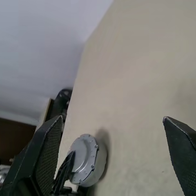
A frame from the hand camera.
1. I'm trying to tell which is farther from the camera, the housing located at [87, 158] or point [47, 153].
I'd go with the housing located at [87, 158].
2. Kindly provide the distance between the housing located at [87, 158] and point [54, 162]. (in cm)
Somewhere around 21.0 cm.
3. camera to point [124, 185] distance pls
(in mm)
Maybe 224 mm.
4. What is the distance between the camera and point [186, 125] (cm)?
It's about 8.7 cm away.
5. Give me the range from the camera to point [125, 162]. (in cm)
I'd estimate 23.7 cm.
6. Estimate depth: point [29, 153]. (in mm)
The depth is 67 mm.
